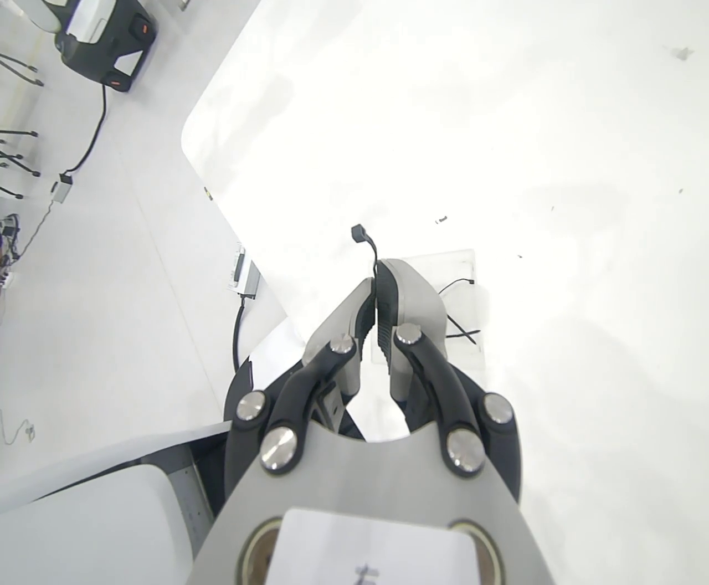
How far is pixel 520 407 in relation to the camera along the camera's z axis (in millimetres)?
204

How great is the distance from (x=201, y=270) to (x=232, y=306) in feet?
1.142

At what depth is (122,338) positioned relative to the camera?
66.11 inches

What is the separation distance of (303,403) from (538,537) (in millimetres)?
256

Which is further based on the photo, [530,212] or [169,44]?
[169,44]

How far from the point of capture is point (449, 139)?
24.9cm

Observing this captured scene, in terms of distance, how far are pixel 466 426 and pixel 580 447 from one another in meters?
0.204

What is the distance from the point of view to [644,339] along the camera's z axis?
0.177 meters

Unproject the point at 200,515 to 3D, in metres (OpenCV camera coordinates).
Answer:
(-0.334, 0.462, 0.471)

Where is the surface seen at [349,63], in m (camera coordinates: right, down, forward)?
(-0.032, -0.262, 0.309)

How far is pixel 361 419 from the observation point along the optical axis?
0.261 metres

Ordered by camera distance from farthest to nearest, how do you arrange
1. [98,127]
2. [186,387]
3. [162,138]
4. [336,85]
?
[98,127], [162,138], [186,387], [336,85]

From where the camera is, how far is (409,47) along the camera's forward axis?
0.907 ft

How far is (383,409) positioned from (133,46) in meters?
3.027

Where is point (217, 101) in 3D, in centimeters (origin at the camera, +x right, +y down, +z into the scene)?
(-26.3, -28.7, 41.2)

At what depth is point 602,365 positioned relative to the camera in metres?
0.186

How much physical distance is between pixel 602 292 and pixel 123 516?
466 millimetres

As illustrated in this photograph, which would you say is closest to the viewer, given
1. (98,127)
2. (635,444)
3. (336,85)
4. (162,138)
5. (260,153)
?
(635,444)

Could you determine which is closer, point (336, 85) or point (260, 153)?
point (336, 85)

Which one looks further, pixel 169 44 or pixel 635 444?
pixel 169 44

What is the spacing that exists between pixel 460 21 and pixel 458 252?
242mm

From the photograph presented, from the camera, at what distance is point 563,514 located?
0.187m

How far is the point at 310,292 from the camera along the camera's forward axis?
30.2 cm
